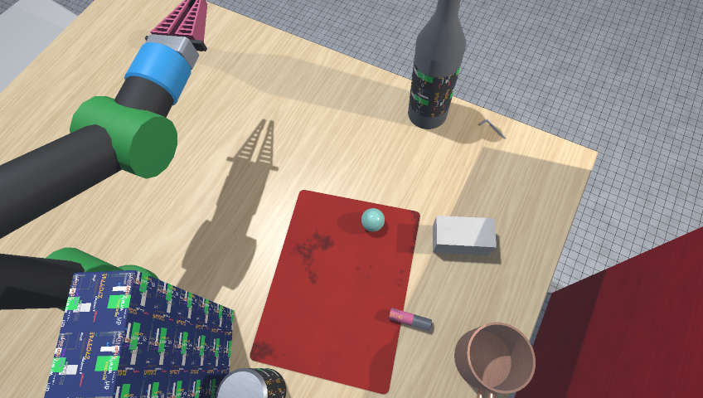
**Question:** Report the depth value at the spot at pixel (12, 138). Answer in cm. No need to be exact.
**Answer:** 83 centimetres.

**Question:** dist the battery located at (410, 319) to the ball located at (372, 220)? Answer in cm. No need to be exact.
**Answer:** 17 centimetres.

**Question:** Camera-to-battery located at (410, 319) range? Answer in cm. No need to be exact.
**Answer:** 63 centimetres.

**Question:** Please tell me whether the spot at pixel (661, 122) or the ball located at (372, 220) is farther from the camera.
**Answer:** The spot at pixel (661, 122).

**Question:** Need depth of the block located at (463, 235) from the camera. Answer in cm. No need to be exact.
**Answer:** 64 centimetres.

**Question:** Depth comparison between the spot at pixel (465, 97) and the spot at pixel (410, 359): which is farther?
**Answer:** The spot at pixel (465, 97).

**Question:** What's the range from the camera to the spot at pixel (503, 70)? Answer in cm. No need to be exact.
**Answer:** 186 centimetres.

